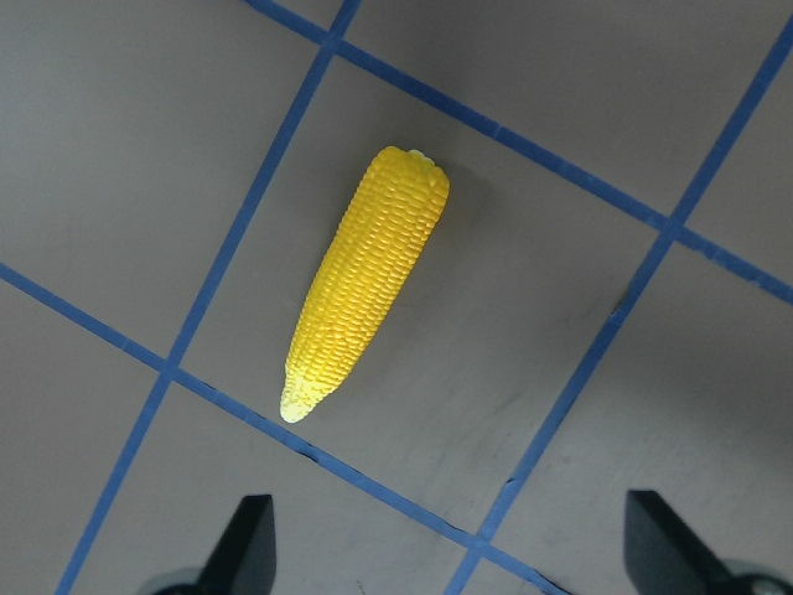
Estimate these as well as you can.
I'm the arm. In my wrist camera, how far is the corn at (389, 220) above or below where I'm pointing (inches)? up: 3.3
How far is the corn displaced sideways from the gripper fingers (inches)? left: 0.7
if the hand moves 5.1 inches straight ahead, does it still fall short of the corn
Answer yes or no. yes
